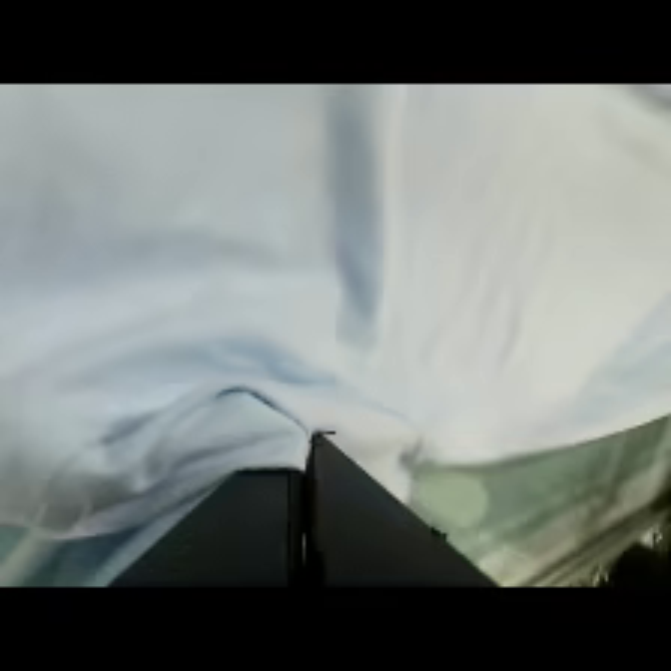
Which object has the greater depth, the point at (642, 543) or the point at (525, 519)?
point at (642, 543)
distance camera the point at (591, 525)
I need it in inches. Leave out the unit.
23.6
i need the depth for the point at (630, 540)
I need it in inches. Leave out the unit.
26.6
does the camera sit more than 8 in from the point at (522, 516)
Yes.
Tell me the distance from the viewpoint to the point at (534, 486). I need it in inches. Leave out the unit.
18.8
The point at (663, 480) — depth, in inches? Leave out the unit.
27.8
